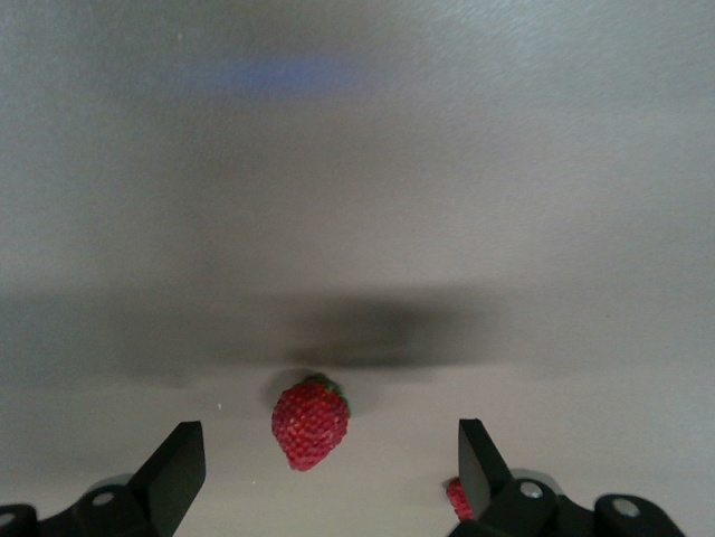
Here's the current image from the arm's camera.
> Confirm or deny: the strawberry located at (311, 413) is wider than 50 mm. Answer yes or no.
no
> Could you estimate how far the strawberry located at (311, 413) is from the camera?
about 0.171 m
